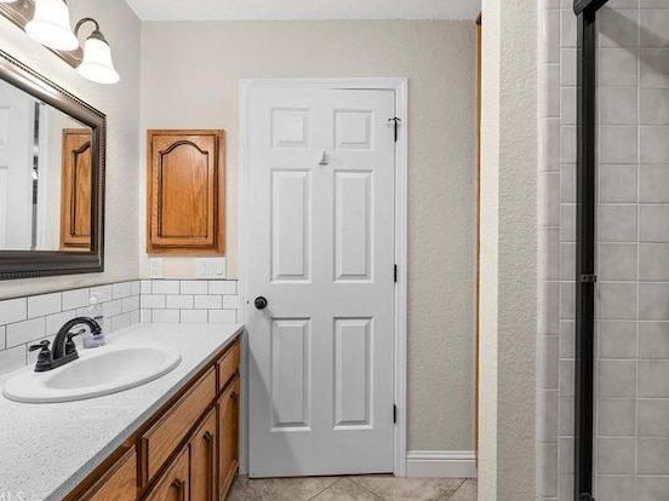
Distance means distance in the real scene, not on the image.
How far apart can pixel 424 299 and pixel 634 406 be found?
1043 mm

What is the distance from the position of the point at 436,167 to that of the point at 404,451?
1.56m

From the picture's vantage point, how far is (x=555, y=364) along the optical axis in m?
1.01

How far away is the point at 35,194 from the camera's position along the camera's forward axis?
4.04ft

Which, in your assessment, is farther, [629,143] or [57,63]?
[57,63]

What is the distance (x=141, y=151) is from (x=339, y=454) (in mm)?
1992

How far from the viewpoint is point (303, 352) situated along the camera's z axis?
1978mm

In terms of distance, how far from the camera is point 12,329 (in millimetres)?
1139

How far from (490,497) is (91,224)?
1800 mm

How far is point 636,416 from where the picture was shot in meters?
1.03

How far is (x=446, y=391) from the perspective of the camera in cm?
200

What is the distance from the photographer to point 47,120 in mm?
1297

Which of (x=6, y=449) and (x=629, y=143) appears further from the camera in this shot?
(x=629, y=143)

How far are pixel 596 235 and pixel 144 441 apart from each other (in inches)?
51.5

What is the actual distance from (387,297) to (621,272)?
111 centimetres

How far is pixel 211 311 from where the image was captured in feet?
6.48

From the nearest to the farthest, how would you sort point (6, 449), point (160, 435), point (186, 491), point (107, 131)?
point (6, 449), point (160, 435), point (186, 491), point (107, 131)

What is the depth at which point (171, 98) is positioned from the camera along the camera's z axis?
197 cm

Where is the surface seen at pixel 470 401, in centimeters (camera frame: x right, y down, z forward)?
(74, 83, 201)

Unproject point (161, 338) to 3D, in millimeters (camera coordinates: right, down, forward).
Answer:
(-790, 401, 1626)

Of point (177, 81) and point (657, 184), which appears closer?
point (657, 184)

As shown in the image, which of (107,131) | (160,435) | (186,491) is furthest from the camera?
(107,131)

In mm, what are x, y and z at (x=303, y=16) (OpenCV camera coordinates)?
(-171, -1269, 1961)
